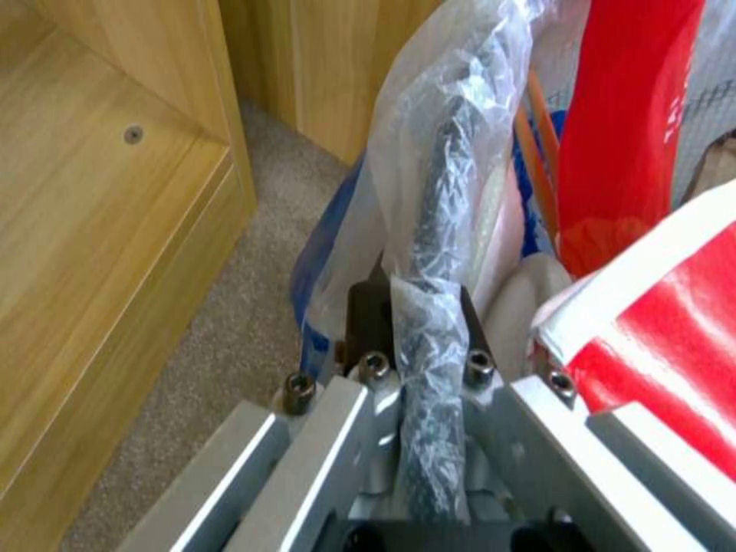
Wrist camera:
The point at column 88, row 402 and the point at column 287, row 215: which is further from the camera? point at column 287, row 215
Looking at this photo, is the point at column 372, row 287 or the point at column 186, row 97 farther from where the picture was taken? point at column 186, row 97
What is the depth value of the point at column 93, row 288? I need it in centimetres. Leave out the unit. 26.0
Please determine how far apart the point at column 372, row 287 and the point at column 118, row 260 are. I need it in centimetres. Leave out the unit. 23.2
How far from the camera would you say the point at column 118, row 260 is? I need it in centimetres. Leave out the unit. 26.9
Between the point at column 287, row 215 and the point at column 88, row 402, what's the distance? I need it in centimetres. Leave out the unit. 21.6
